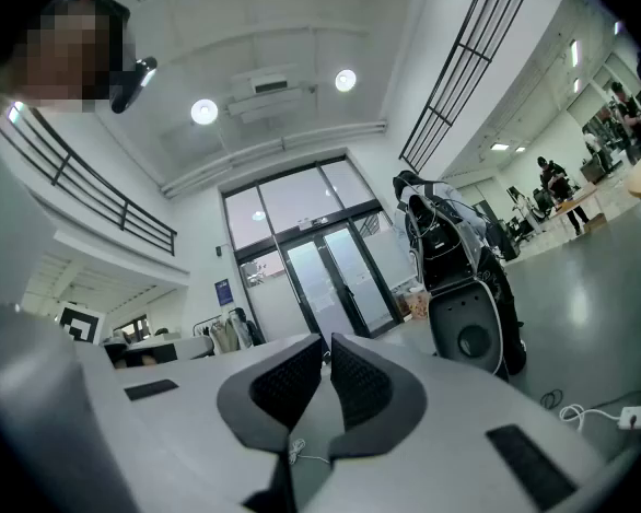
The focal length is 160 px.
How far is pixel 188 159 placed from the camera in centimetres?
337.7

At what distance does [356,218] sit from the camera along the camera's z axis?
378.8 cm

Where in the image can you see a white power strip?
(634, 415)

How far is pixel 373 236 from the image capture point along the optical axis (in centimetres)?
370.0

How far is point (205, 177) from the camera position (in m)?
3.330

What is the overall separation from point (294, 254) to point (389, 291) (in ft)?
7.055

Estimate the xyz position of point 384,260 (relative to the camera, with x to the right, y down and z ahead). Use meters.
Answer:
(1.427, 0.101, 3.550)

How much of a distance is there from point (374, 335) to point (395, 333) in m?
0.441

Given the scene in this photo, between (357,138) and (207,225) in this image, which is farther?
(357,138)

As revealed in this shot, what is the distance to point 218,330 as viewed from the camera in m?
2.343

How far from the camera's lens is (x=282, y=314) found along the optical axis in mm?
3124

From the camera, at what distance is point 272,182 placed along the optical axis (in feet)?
13.296

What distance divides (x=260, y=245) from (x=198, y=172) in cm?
240.1

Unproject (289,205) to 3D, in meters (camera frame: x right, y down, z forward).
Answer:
(-0.753, -1.234, 3.850)

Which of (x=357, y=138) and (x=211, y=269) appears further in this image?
(x=357, y=138)

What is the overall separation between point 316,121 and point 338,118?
75.6 cm

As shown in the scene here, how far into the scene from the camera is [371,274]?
3.418 meters
